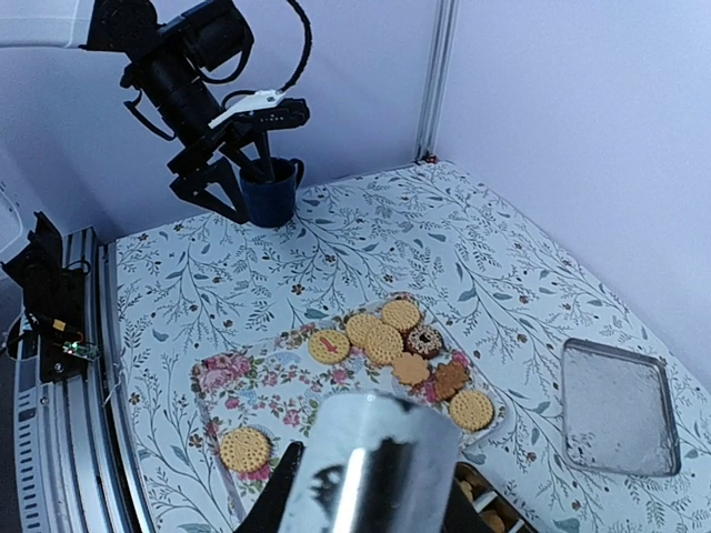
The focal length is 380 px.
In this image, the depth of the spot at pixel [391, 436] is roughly 0.072 meters.
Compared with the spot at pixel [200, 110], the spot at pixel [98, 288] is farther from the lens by 0.143 meters.
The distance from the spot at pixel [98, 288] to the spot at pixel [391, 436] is 0.566 meters.
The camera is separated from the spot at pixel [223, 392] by 0.377 meters.
